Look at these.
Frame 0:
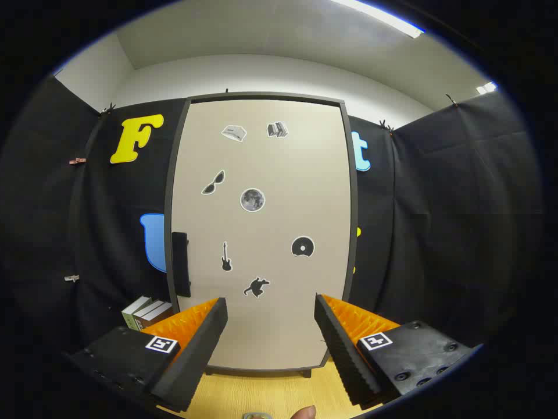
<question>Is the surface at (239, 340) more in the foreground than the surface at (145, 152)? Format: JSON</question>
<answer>{"estimate": true}</answer>
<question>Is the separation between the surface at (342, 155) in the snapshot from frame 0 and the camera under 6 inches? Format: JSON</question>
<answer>{"estimate": false}</answer>
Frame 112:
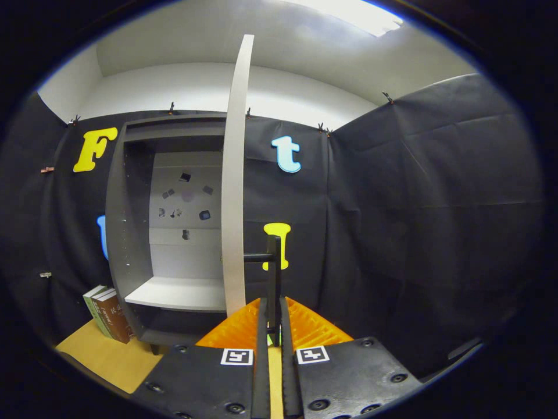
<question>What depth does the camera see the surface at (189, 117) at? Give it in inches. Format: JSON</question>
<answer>{"estimate_in": 17.8}</answer>
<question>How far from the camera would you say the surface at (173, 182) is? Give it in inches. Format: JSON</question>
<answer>{"estimate_in": 27.0}</answer>
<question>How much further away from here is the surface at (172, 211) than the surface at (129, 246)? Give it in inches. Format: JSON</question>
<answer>{"estimate_in": 8.9}</answer>
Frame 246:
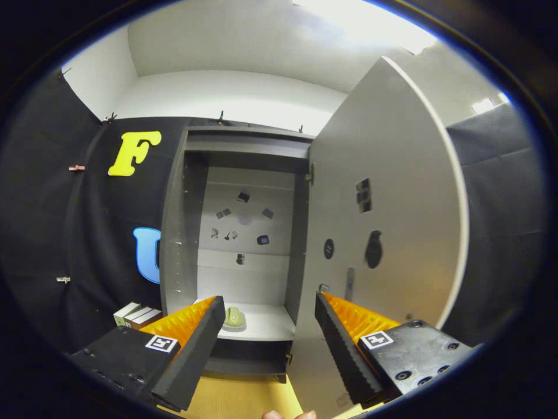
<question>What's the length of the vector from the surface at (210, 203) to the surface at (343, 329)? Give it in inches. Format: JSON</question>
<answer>{"estimate_in": 26.8}</answer>
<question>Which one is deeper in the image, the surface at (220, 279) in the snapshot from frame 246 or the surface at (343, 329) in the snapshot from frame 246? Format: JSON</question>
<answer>{"estimate": "surface at (220, 279) in the snapshot from frame 246"}</answer>
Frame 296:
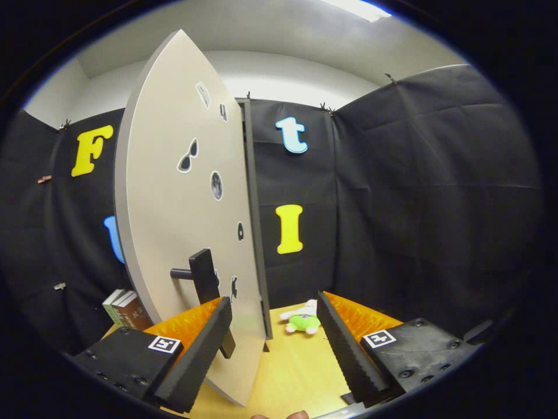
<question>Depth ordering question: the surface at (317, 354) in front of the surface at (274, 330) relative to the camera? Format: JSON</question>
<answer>{"estimate": true}</answer>
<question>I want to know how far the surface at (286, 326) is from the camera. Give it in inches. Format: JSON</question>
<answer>{"estimate_in": 24.5}</answer>
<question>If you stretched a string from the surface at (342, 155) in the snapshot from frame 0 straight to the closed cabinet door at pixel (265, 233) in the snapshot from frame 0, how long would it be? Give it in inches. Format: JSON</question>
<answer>{"estimate_in": 9.5}</answer>
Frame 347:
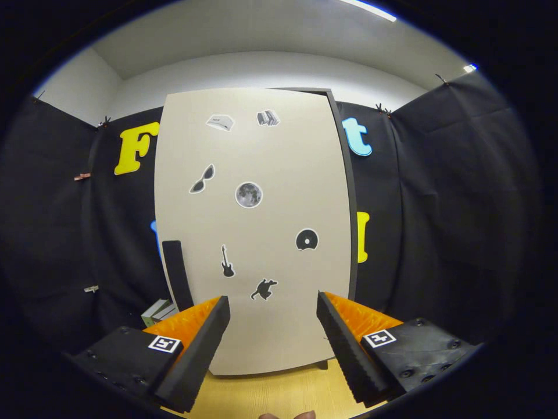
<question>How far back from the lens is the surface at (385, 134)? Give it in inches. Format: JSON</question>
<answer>{"estimate_in": 33.5}</answer>
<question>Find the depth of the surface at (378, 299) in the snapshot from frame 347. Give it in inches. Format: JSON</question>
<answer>{"estimate_in": 32.1}</answer>
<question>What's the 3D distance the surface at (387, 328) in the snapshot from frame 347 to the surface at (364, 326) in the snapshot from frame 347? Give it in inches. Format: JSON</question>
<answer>{"estimate_in": 0.6}</answer>
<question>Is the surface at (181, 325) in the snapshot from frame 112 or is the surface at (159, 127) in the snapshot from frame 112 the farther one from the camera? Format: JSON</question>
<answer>{"estimate": "surface at (181, 325) in the snapshot from frame 112"}</answer>
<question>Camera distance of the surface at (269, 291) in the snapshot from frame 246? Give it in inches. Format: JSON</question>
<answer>{"estimate_in": 25.7}</answer>
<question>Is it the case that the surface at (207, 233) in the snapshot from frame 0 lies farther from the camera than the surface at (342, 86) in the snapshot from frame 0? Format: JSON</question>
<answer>{"estimate": false}</answer>
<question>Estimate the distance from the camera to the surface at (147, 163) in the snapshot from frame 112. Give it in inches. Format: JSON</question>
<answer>{"estimate_in": 23.5}</answer>
